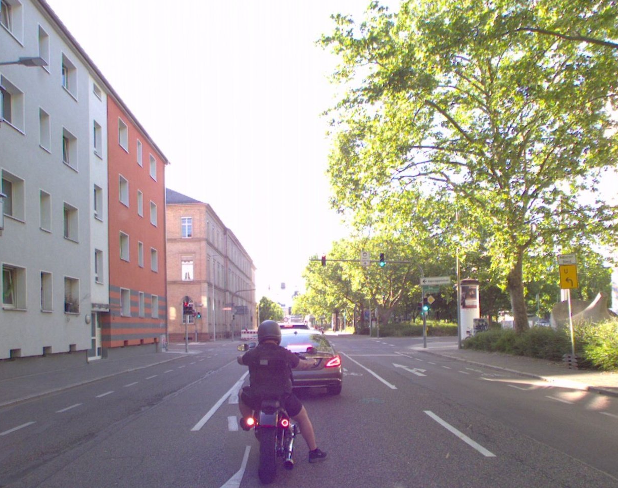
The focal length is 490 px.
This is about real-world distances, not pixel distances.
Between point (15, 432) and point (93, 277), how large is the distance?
46.5ft

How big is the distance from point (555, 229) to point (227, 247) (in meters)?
45.0

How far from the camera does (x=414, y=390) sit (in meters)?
10.9

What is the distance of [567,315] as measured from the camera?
18.5 metres

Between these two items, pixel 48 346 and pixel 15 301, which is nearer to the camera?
pixel 15 301

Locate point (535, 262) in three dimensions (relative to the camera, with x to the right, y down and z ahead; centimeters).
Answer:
(1212, 111, 2712)

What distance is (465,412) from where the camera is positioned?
26.8 feet

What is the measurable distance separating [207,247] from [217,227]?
629cm

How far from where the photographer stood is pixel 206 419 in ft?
25.3

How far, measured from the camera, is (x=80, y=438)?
6688mm

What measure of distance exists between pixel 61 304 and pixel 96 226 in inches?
192

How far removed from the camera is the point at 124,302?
2440cm

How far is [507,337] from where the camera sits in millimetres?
20727

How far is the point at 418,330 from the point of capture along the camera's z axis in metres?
51.7

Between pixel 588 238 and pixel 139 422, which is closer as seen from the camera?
pixel 139 422

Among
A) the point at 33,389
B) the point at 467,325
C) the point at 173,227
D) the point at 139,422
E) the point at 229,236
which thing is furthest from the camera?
the point at 229,236

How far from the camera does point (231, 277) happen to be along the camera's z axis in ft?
211

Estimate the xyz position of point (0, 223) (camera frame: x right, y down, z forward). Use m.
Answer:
(-7.80, -0.48, 12.25)

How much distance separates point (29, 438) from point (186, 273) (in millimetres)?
43173

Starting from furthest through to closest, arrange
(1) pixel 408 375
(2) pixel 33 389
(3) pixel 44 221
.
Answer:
(3) pixel 44 221 > (1) pixel 408 375 > (2) pixel 33 389

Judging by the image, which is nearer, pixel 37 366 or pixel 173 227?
pixel 37 366

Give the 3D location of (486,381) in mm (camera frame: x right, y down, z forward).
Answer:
(4659, 3603, 12696)

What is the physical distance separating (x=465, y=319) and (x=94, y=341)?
74.1ft
